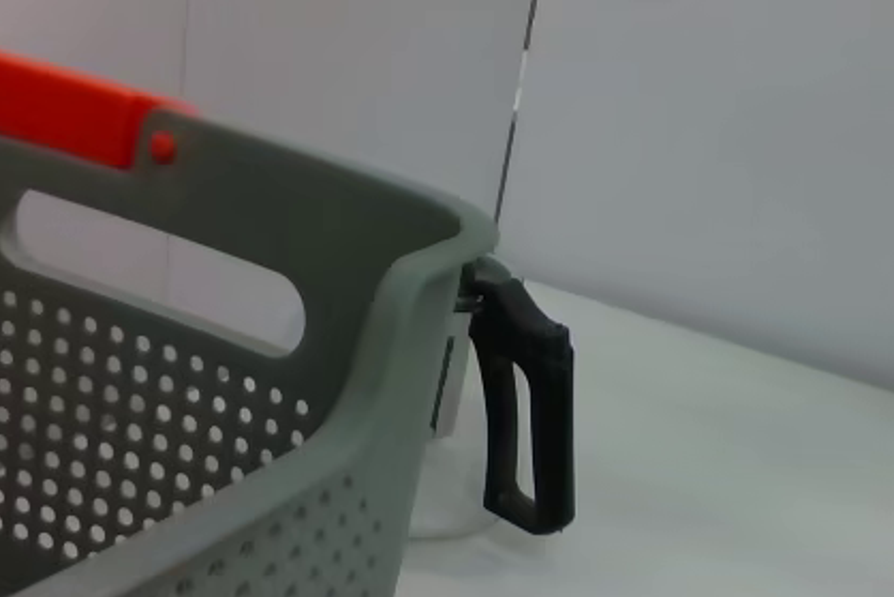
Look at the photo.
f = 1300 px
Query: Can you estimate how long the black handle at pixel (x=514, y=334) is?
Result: 10.8 cm
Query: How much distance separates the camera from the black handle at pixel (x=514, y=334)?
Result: 53.3 cm
